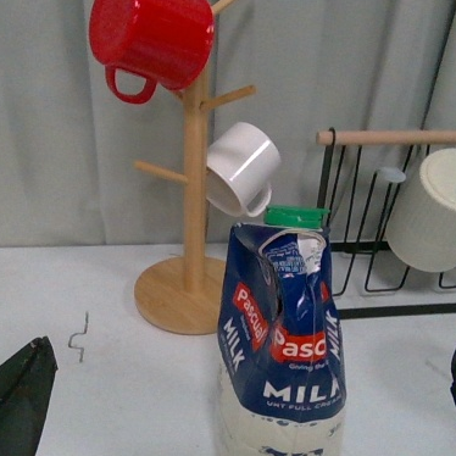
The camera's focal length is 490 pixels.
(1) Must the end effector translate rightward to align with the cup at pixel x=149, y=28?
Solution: no
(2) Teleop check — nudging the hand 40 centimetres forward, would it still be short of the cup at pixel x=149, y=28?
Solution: no
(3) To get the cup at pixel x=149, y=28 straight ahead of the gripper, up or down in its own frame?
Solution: up
